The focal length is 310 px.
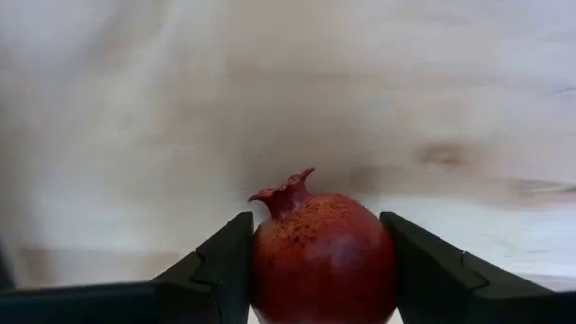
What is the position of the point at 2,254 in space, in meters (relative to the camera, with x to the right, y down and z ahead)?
(-0.111, 0.036, 0.120)

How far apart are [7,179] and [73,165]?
0.92 inches

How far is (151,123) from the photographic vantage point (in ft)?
0.325

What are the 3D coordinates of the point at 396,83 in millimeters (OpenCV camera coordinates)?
(34, -24, 98)

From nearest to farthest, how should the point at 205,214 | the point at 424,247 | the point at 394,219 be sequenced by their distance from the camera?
the point at 424,247 < the point at 394,219 < the point at 205,214

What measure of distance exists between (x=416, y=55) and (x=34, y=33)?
0.351 feet

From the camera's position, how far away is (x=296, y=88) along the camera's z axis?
96 mm

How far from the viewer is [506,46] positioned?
0.308ft

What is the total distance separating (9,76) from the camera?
0.293ft

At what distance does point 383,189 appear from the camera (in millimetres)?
117

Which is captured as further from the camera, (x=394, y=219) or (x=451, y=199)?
(x=451, y=199)

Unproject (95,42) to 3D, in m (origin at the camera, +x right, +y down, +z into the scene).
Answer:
(-0.053, -0.033, 0.087)

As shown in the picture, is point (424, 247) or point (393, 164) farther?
point (393, 164)

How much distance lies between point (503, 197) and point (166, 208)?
5.17 inches

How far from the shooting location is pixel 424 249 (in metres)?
0.076

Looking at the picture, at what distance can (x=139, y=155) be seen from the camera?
104mm

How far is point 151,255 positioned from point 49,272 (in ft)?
0.141

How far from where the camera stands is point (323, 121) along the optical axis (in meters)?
0.102

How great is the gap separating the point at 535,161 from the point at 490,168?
0.056ft

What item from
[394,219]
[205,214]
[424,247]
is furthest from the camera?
[205,214]

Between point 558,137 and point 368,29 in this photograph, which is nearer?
point 368,29

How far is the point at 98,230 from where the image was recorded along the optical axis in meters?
0.118
